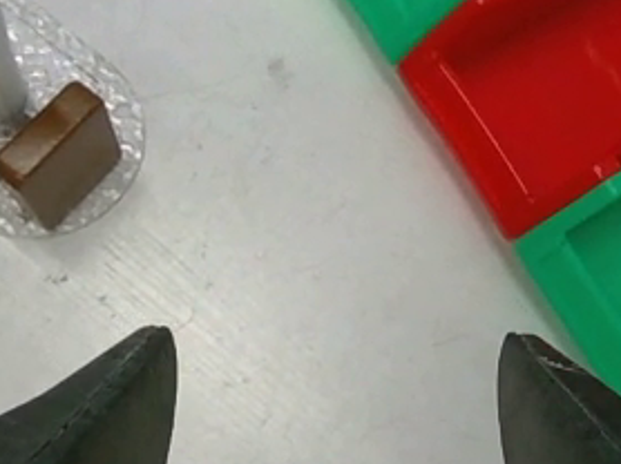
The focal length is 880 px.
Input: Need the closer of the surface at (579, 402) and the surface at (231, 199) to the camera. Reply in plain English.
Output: The surface at (579, 402), it seems.
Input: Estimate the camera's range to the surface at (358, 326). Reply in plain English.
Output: Maybe 48.7 centimetres.
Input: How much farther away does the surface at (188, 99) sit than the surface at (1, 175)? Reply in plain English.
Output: 10.4 centimetres more distance.
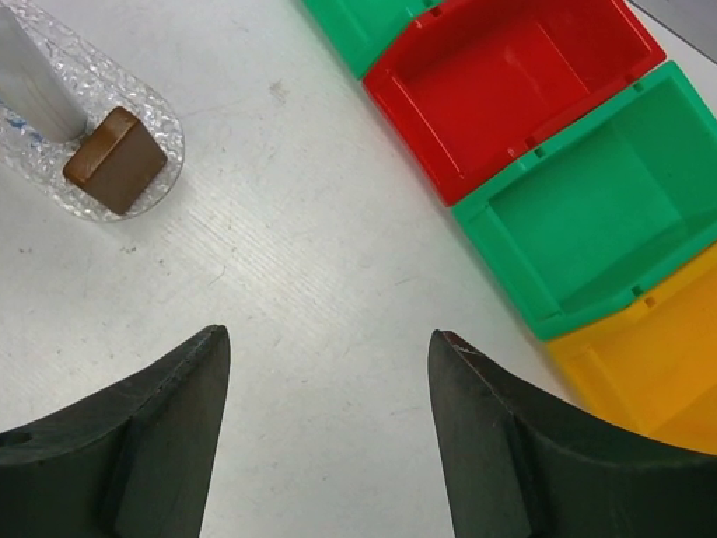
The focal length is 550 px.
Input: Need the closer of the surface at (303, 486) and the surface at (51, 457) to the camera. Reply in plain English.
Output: The surface at (51, 457), it seems.
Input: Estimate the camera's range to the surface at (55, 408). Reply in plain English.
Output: Maybe 39.6 centimetres.
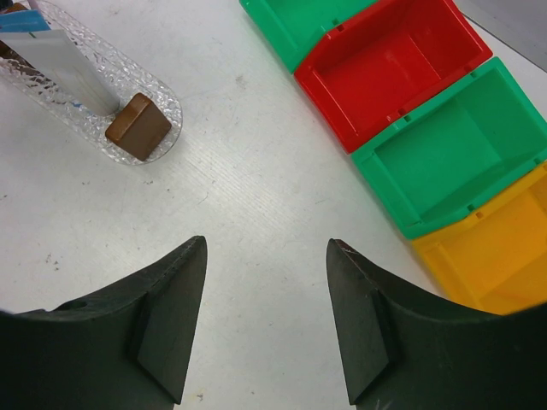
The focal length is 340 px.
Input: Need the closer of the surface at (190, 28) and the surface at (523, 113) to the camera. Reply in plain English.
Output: The surface at (523, 113), it seems.
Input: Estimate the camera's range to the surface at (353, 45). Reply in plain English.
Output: Maybe 40.6 centimetres.
